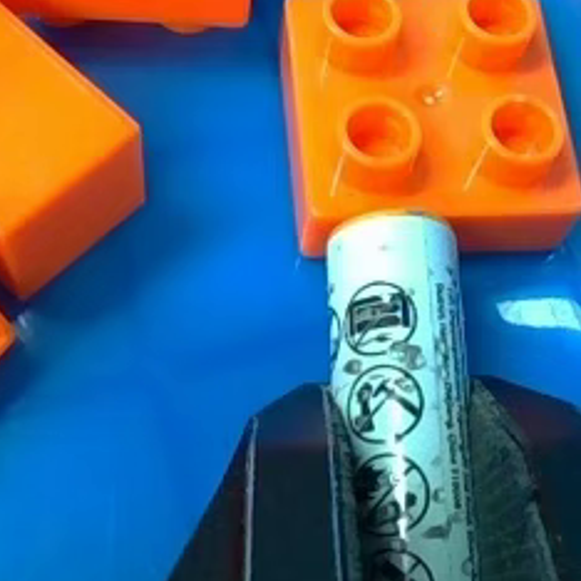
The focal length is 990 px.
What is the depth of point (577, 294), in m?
0.118
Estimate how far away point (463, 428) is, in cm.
9.6
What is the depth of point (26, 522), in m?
0.102
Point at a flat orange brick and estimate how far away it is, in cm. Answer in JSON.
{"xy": [438, 115], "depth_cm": 11.5}
